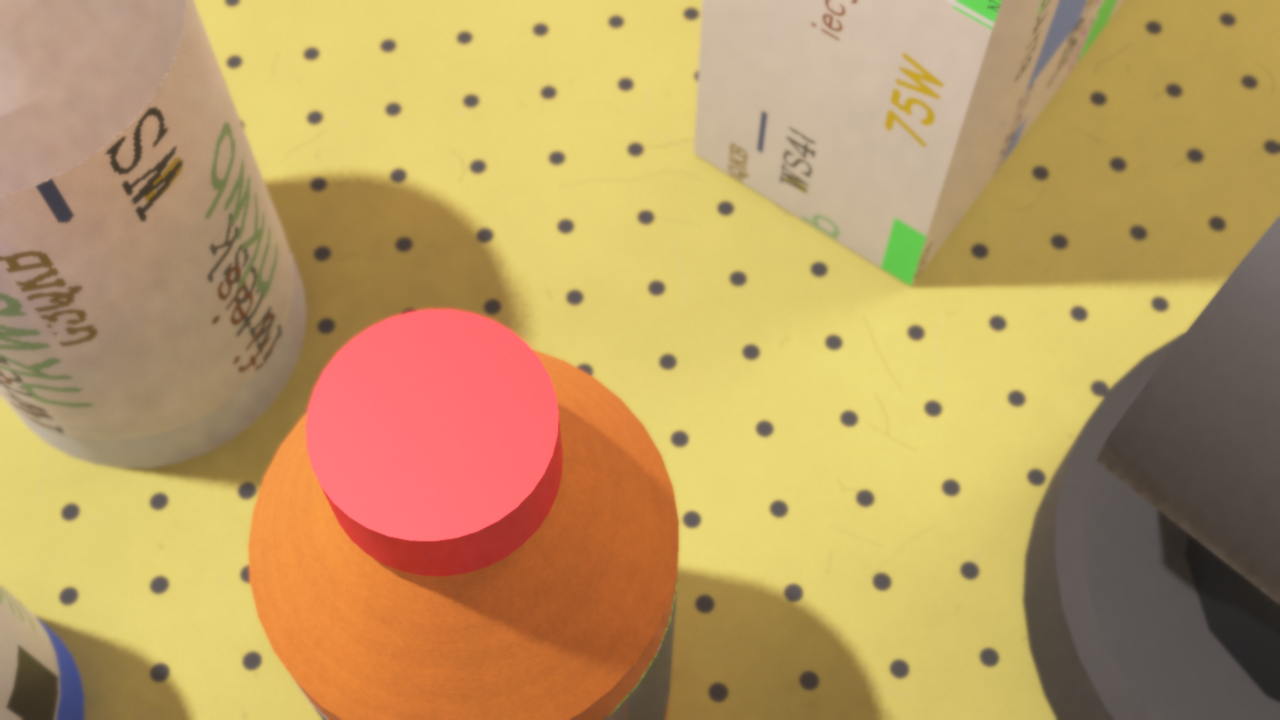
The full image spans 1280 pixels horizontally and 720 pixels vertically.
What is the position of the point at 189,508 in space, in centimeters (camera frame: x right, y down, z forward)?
(-9.0, 3.0, 33.1)

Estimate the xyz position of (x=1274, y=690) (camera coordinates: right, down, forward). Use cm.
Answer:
(10.6, 5.5, 27.6)

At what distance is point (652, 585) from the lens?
0.739 feet

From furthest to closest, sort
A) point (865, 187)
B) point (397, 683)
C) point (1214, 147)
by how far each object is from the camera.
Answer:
point (1214, 147) → point (865, 187) → point (397, 683)

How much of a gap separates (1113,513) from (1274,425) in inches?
3.13

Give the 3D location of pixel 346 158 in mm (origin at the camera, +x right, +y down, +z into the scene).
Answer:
(-65, -45, 366)

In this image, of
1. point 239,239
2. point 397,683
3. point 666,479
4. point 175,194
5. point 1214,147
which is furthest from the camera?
point 1214,147

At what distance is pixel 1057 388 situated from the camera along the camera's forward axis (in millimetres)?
342

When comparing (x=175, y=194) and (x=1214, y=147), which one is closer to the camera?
(x=175, y=194)

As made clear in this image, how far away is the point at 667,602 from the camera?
0.23 metres

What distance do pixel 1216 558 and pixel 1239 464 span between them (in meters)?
0.06

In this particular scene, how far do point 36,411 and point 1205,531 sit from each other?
211mm

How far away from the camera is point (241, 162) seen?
0.957 ft

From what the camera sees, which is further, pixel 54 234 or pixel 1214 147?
pixel 1214 147

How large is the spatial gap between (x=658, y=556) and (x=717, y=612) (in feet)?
0.32

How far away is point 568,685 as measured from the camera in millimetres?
218

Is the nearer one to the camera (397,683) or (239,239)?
(397,683)

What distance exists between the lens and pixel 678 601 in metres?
0.32

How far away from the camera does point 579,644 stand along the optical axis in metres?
0.22

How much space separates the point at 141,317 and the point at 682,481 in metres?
0.11

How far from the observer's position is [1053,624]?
0.30m

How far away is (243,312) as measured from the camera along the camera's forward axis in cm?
30.9

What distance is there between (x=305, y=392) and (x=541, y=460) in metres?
0.16
